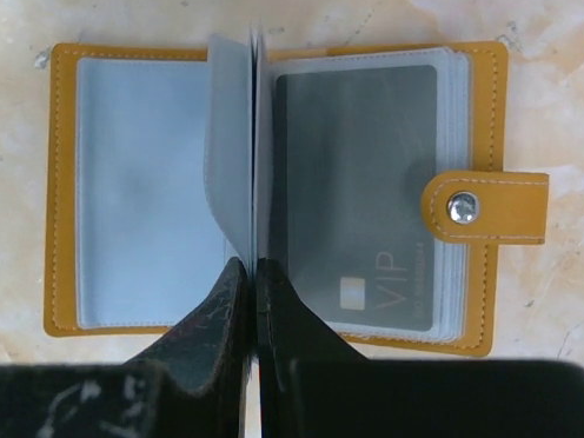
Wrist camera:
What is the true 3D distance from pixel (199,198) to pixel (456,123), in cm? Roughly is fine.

9 centimetres

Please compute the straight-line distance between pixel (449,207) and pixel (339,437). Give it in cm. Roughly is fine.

13 centimetres

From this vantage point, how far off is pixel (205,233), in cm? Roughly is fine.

18 centimetres

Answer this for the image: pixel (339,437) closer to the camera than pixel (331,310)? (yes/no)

yes

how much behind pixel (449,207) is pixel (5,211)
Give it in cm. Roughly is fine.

3 centimetres

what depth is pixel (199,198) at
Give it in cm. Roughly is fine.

18 centimetres

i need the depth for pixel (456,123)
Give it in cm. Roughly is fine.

16 centimetres

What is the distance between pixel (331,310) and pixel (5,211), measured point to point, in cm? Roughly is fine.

12 centimetres

